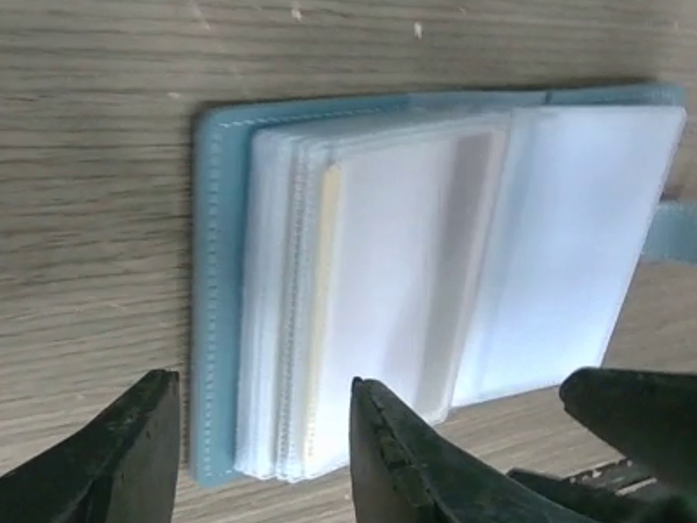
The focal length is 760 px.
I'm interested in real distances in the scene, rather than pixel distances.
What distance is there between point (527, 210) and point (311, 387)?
8.0 cm

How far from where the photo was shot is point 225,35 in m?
0.160

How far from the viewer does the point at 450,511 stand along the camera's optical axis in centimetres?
8.0

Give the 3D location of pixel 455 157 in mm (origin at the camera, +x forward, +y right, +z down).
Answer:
(191, 26, -25)

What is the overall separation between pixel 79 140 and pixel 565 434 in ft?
0.752

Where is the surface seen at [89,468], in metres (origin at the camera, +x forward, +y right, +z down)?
(0.091, -0.033, 0.026)

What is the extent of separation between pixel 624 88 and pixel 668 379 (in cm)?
9.0

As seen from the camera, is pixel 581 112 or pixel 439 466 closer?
pixel 439 466

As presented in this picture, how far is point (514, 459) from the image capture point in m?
0.293

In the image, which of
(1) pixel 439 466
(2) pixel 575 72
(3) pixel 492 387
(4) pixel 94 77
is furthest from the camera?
(3) pixel 492 387

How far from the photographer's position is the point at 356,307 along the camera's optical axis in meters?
0.188

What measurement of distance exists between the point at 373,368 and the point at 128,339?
0.213 ft

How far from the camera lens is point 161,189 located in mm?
166

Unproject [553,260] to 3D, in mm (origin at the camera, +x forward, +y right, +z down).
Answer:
(230, 60, 0)

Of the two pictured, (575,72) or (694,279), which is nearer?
(575,72)

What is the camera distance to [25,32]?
0.137 metres

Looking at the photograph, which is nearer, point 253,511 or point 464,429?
point 253,511

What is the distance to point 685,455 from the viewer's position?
19.3 centimetres

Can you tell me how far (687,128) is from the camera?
0.264 meters

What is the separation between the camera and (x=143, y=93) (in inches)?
6.10

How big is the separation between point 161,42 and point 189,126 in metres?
0.019

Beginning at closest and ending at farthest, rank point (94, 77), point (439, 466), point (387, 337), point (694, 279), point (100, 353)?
1. point (439, 466)
2. point (94, 77)
3. point (100, 353)
4. point (387, 337)
5. point (694, 279)
